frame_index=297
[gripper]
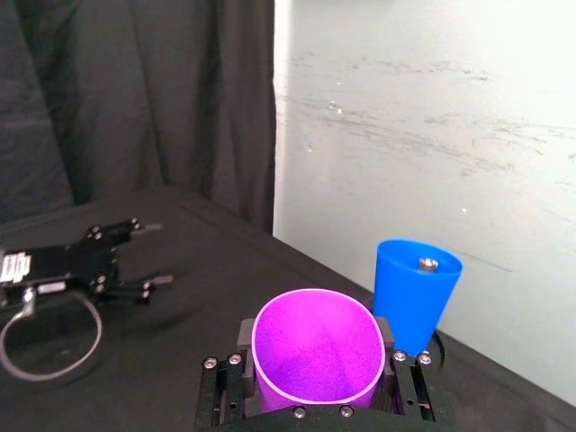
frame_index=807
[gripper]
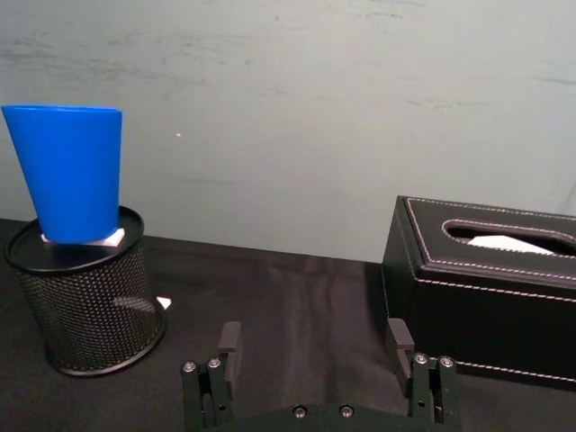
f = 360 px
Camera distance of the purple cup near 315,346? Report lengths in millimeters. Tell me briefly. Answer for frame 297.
167 mm from the camera.
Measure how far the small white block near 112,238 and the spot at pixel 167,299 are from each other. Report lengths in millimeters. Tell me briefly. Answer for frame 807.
I get 115 mm.
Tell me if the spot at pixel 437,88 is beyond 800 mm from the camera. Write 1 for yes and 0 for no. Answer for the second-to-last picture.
0
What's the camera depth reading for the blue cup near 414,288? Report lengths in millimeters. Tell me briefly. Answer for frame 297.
I'd say 246 mm.
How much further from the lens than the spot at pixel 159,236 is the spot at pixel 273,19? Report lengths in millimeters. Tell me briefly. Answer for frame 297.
by 184 mm
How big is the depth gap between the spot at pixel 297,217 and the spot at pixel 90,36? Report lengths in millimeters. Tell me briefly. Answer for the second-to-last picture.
Approximately 374 mm.
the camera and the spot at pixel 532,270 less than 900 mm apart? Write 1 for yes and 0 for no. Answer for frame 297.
1
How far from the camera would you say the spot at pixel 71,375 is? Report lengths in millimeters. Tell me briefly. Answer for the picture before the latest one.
Depth: 371 mm.
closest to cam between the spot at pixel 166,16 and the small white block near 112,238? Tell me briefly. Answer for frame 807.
Looks like the small white block near 112,238.
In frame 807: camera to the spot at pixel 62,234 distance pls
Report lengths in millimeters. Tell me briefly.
Around 216 mm.
